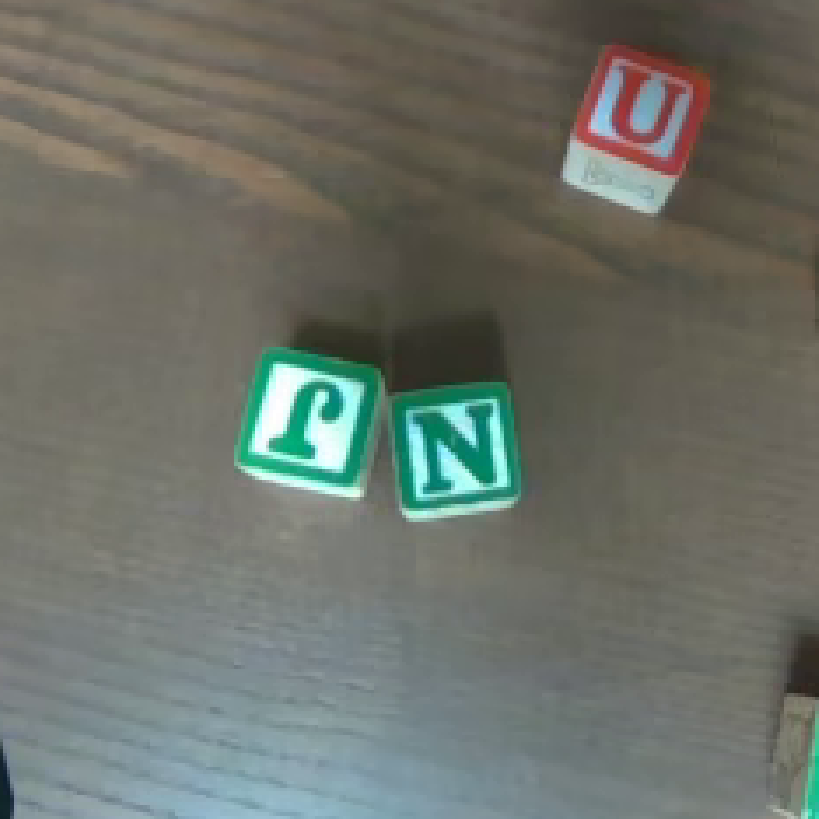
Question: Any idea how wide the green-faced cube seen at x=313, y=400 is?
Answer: 0.031 m.

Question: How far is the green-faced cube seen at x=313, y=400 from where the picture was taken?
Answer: 0.273 m.

